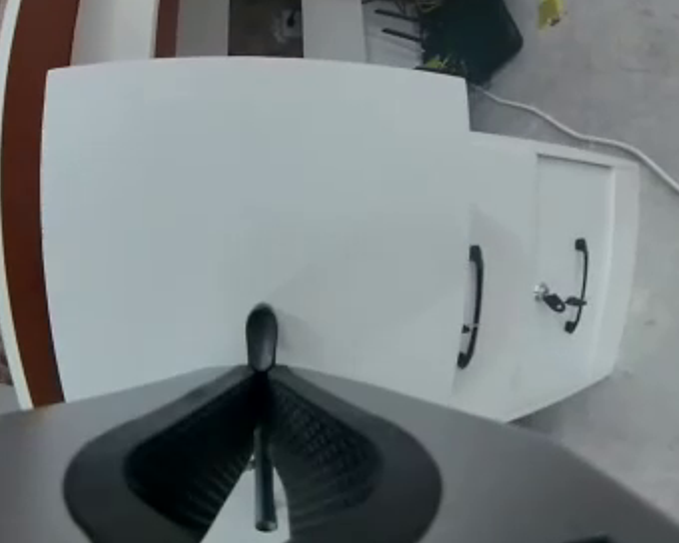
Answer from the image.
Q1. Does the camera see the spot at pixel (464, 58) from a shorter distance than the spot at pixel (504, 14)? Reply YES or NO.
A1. NO

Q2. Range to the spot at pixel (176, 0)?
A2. 43.4 centimetres

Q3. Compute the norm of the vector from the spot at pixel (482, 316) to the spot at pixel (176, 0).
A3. 80.0 centimetres

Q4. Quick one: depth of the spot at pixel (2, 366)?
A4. 60.5 centimetres

